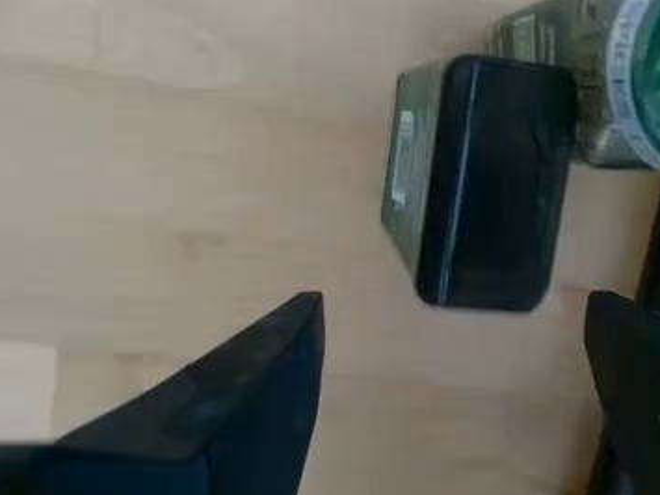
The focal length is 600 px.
The spot at (443, 40) and the dark tin at (484, 181): which is further from the camera?

the spot at (443, 40)

Quick one: depth of the spot at (298, 28)?

approximately 0.194 m

Find the distance between the spot at (452, 306) and the camera.

approximately 0.142 m

From the camera, how far is the spot at (36, 71)?

approximately 0.198 m

I'd like the distance from the camera to the spot at (277, 164).

approximately 0.205 m

